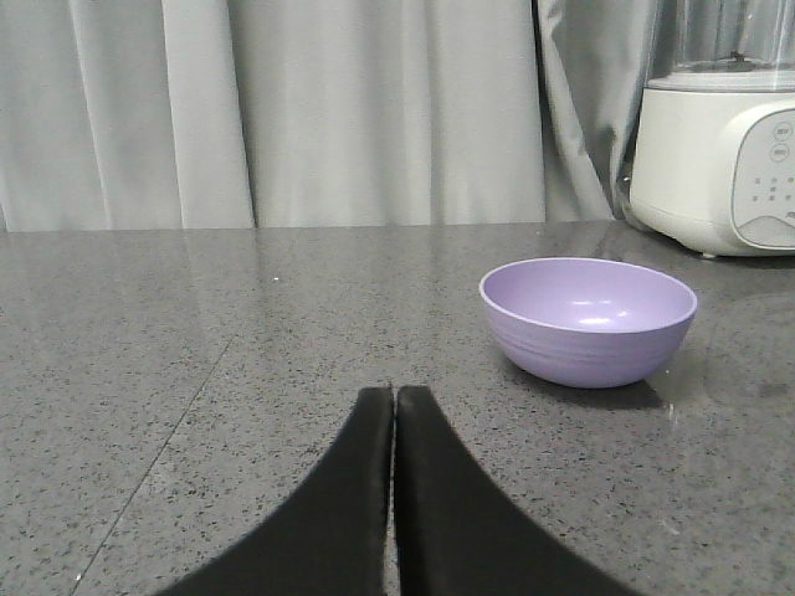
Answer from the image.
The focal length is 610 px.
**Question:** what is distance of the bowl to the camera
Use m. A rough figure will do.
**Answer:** 0.46 meters.

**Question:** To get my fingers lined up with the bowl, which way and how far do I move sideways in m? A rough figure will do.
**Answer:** Right 0.13 meters.

